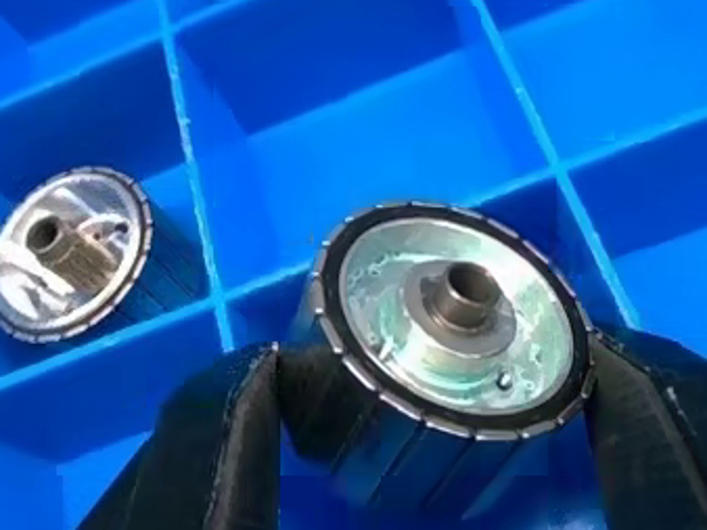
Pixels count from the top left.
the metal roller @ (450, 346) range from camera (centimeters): 10.2
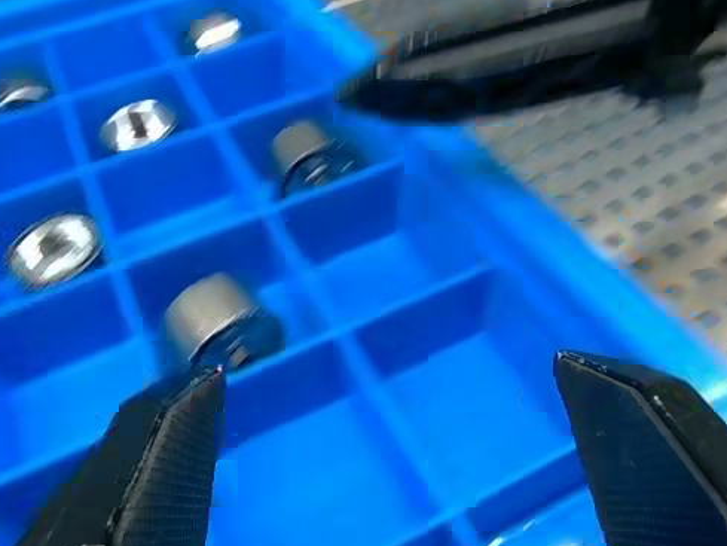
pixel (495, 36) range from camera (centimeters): 15.7
